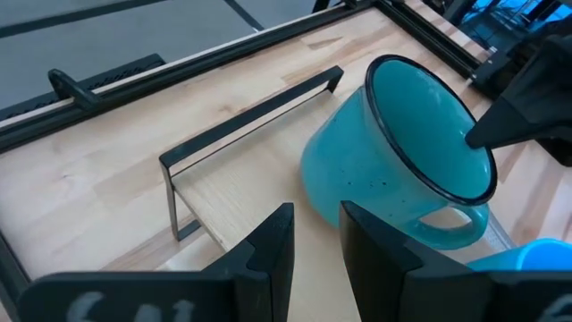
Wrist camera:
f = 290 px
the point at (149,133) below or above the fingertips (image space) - Above
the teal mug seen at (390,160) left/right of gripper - Right
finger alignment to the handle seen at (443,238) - Right: 10.2 centimetres / down: 6.7 centimetres
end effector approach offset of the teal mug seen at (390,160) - 6.0 centimetres
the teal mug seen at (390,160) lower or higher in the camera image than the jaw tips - Higher
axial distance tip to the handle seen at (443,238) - 8.2 centimetres
